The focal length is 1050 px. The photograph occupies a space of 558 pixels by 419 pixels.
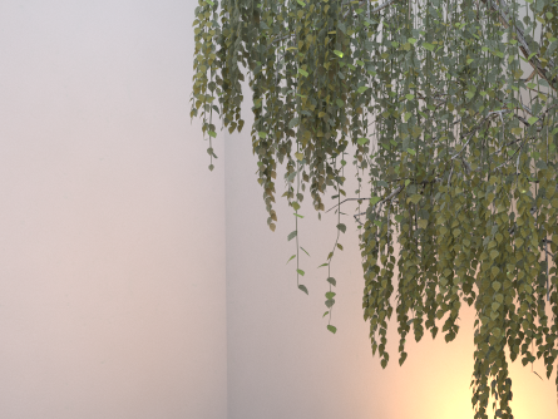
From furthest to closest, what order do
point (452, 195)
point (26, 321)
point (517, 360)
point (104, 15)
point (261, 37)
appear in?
point (104, 15) → point (26, 321) → point (517, 360) → point (261, 37) → point (452, 195)

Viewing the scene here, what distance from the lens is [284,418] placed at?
499 cm

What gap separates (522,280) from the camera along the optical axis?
2.26m

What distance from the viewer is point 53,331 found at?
15.5 feet

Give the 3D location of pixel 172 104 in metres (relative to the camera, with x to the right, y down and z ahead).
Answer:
(-0.48, -0.47, 5.26)

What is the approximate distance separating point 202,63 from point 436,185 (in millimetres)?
694

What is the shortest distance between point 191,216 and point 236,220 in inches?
8.4

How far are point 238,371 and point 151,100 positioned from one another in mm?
1317

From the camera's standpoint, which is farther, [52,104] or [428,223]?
[52,104]

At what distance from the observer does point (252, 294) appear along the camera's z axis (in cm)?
521

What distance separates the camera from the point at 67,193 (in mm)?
4843

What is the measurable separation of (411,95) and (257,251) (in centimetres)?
268

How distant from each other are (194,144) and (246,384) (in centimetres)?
116

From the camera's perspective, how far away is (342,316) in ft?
15.7

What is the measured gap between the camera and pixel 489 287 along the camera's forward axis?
2240mm

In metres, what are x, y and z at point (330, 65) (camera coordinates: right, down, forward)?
(0.12, -0.36, 2.77)

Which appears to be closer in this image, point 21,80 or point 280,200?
point 21,80

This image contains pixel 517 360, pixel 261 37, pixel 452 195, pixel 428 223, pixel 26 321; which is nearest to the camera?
pixel 452 195

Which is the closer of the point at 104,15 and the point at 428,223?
the point at 428,223

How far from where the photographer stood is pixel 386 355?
2.74 metres

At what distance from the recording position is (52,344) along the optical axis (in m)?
4.71

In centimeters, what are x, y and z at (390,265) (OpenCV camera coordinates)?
(29, 15, 284)

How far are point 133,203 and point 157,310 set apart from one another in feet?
1.60
